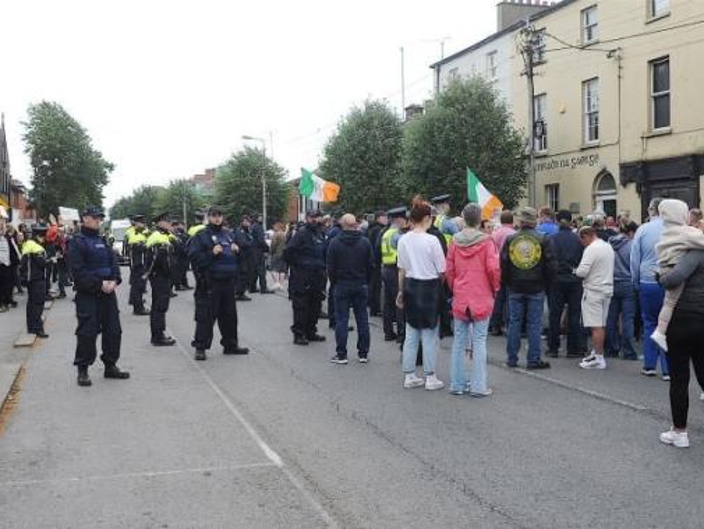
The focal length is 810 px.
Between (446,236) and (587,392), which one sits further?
(446,236)

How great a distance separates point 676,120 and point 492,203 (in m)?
10.7

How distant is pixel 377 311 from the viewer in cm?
1541

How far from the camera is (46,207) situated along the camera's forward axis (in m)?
77.9

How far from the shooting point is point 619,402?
25.9 feet

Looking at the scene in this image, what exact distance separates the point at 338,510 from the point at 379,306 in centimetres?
1058

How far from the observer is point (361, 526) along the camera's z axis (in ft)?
14.7

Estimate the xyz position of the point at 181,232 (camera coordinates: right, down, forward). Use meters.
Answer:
(-4.70, -0.89, 22.25)

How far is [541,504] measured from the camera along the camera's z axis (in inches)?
193

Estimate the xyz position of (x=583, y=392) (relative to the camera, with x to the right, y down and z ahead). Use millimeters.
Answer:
(2333, 1297, 8399)

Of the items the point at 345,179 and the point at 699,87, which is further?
the point at 345,179

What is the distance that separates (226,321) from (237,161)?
5342 centimetres

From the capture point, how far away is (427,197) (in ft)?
104

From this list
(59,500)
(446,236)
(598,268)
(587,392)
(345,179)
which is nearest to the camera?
(59,500)

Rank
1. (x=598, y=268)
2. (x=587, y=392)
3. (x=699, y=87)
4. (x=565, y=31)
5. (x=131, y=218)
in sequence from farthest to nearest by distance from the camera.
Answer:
(x=565, y=31)
(x=699, y=87)
(x=131, y=218)
(x=598, y=268)
(x=587, y=392)

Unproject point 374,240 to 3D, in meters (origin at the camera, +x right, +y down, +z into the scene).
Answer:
(0.38, -0.40, 13.93)

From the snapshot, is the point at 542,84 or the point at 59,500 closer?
the point at 59,500

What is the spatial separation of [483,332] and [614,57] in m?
22.1

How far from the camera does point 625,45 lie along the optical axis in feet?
89.2

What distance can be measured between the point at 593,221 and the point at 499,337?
2.88 m

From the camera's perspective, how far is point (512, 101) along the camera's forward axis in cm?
3407

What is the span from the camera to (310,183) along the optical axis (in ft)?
74.1

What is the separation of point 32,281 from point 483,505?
1061cm
